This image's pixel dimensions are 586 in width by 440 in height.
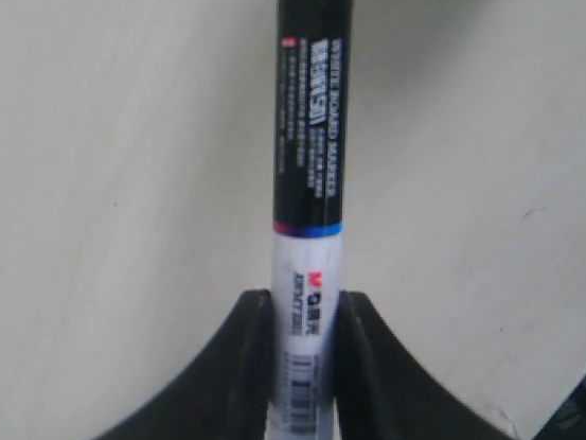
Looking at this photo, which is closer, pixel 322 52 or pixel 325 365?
pixel 322 52

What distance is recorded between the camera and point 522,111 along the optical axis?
0.525 ft

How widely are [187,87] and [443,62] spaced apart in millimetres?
74

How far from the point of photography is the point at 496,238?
0.180 metres

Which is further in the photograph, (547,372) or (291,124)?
(547,372)

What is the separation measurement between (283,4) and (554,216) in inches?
5.28

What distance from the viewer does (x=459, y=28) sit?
14.6 cm

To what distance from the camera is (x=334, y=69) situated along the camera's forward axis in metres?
0.088

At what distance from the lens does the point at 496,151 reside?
0.542 feet

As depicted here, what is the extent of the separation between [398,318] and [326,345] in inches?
3.62

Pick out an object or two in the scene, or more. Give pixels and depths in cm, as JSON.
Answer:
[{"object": "marker", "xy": [311, 162], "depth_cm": 9.3}]

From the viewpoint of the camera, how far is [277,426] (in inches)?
4.43

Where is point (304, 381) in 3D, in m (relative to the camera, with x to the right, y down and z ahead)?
(0.002, 0.032, 0.106)

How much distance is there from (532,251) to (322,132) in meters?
0.126

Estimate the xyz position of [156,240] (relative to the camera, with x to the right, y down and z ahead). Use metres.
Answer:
(-0.043, 0.006, 0.167)

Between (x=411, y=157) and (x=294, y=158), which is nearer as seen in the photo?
(x=294, y=158)

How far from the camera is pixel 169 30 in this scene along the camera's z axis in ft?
0.454

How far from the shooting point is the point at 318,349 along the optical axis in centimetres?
10.5
